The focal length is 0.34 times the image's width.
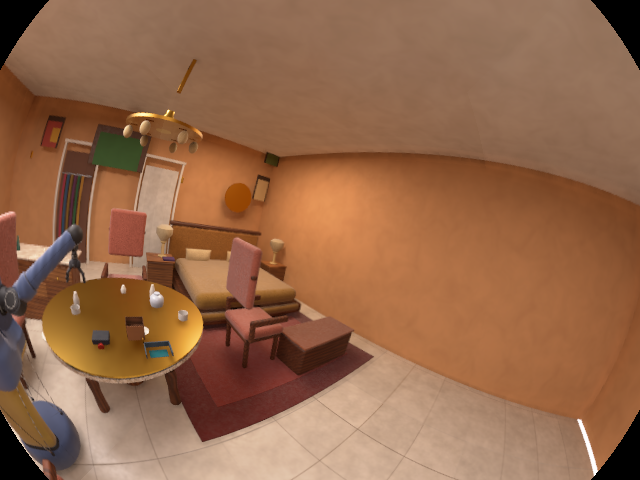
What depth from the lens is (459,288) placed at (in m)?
2.57

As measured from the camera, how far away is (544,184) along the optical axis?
1.76 meters

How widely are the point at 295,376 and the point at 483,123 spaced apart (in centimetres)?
349.9

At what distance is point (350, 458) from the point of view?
1.14 meters

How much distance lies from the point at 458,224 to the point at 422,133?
4.447 feet

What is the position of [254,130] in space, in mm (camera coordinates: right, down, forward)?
(-1286, -2150, 3785)

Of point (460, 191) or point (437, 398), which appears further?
point (460, 191)

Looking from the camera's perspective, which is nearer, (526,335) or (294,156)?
(526,335)

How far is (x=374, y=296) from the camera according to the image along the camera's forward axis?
3.46 metres

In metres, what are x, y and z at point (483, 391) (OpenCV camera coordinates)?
(2.394, 2.218, 1.998)

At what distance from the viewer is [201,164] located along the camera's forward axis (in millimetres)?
4339

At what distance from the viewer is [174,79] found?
187.3cm

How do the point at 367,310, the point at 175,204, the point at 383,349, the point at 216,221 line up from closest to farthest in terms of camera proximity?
the point at 383,349
the point at 367,310
the point at 175,204
the point at 216,221

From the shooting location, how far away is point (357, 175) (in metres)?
3.90

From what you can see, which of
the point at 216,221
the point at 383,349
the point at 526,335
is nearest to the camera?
the point at 526,335

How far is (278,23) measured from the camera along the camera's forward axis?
1072 millimetres

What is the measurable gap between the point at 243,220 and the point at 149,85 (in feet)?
13.29

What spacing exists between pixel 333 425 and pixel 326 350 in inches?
39.66

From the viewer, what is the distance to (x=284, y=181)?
210.36 inches

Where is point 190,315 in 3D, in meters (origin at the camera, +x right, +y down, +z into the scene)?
(-1.117, 0.651, 1.577)

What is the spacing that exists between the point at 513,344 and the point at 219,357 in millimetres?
3798

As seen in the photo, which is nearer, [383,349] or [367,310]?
[383,349]

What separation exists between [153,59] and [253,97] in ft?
4.89
